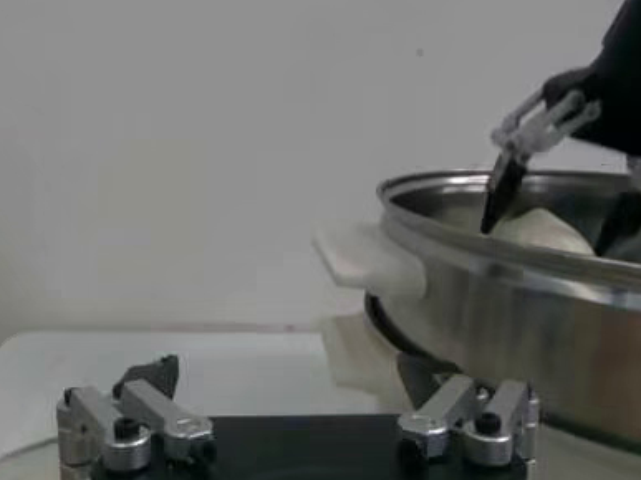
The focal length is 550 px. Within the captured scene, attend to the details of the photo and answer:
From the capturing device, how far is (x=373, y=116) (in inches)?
23.77

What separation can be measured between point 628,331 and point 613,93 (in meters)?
0.205

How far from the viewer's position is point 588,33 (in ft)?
2.000

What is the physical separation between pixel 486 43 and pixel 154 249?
428 millimetres

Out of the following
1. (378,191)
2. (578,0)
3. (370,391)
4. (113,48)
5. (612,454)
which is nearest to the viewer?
(612,454)

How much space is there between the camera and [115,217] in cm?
59.9

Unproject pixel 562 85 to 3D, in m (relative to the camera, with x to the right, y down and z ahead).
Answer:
(0.152, -0.098, 0.361)

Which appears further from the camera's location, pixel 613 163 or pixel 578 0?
pixel 613 163

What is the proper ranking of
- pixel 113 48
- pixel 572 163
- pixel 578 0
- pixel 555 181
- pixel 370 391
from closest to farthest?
pixel 370 391
pixel 555 181
pixel 113 48
pixel 578 0
pixel 572 163

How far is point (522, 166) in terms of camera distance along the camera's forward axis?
15.50 inches

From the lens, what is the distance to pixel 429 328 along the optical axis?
0.269m

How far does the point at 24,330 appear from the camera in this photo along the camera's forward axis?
62.0cm

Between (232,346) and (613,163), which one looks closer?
(232,346)

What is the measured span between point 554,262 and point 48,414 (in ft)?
1.422

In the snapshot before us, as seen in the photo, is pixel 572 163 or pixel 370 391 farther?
pixel 572 163

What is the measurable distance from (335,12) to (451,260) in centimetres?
40.4

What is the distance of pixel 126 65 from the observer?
556 millimetres

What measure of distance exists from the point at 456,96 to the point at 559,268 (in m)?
0.429

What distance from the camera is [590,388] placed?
22.0 centimetres

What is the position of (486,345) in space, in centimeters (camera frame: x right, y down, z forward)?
(7.0, 4.5, 24.3)

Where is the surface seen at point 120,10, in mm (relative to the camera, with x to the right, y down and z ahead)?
(-208, -238, 541)

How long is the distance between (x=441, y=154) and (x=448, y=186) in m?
0.213

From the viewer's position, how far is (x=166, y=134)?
581mm
